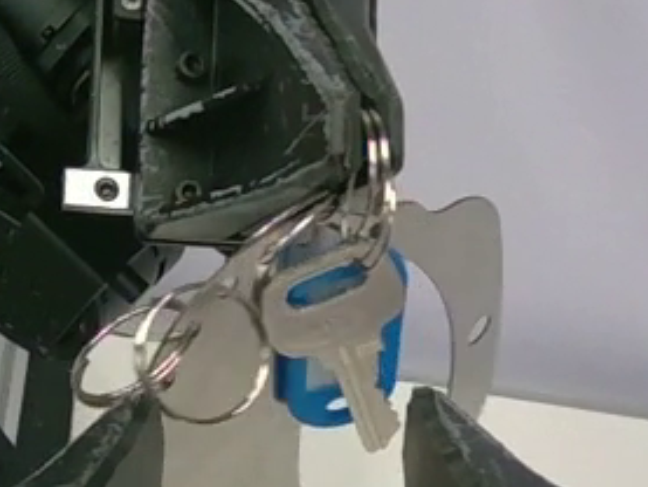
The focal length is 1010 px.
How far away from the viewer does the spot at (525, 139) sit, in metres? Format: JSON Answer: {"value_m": 0.794}
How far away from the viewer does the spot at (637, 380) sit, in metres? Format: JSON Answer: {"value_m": 0.988}
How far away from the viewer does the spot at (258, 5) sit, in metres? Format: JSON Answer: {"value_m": 0.203}
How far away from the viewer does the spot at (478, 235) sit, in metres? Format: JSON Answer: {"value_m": 0.207}
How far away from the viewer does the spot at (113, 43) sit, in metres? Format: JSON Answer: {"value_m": 0.253}
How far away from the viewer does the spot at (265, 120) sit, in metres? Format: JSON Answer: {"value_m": 0.209}
